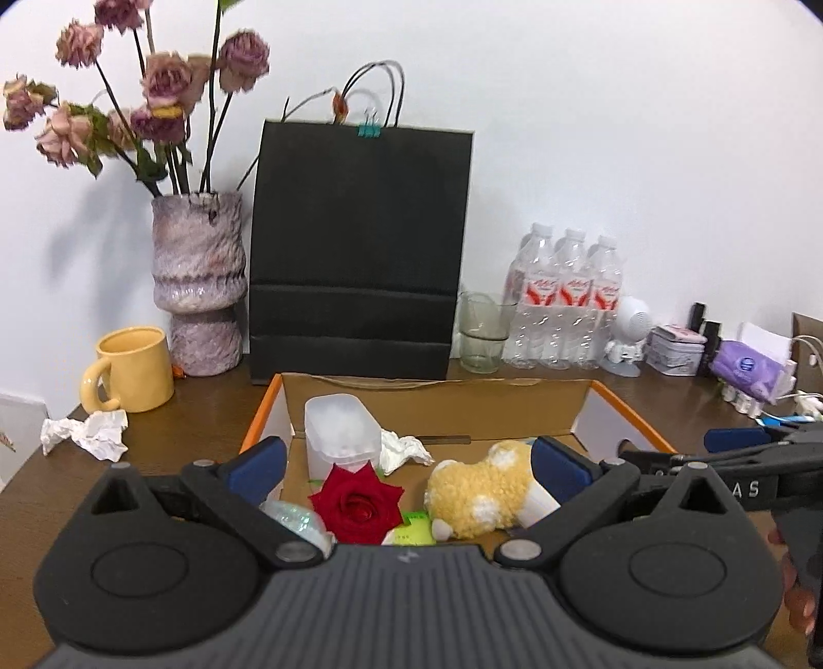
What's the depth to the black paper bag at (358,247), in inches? 17.3 in
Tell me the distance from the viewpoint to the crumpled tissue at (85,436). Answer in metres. 0.277 m
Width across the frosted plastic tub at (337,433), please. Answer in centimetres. 5.3 cm
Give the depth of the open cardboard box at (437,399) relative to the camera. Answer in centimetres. 37.2 cm
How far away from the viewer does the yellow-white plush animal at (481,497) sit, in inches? 9.8 in
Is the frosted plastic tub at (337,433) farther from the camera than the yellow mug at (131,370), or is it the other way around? the yellow mug
